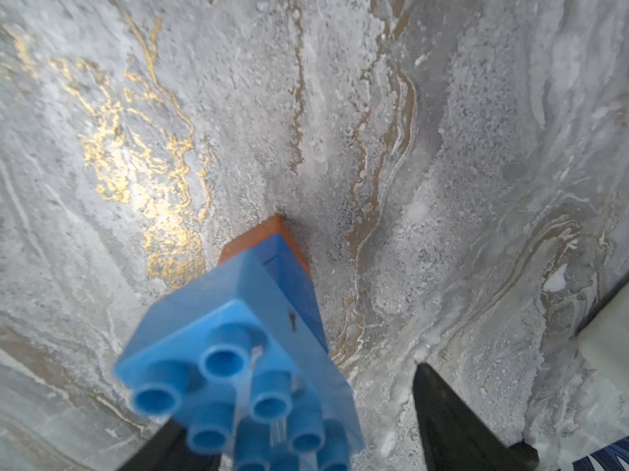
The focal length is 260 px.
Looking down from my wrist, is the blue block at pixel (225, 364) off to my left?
yep
